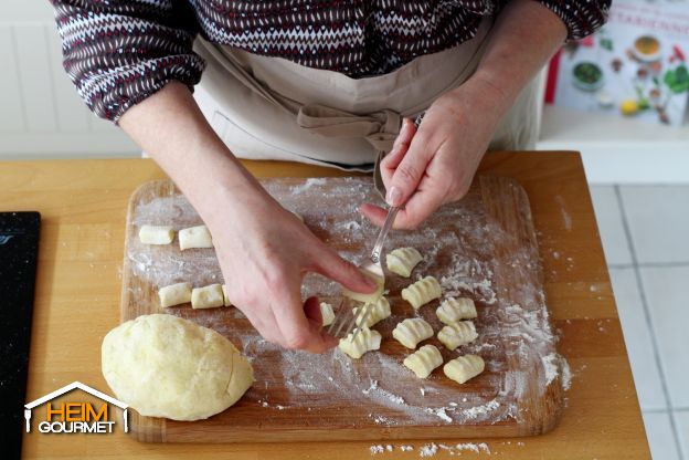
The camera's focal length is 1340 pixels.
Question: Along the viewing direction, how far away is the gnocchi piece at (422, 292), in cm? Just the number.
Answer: 120.4

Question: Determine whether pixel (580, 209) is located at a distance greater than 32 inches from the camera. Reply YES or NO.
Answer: YES

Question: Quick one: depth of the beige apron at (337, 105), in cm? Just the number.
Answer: 126.7

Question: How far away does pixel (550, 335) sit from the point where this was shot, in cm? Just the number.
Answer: 118.6

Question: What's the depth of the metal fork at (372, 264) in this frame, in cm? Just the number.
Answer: 117.7

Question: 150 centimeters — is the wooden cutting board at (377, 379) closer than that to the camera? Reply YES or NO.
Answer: YES

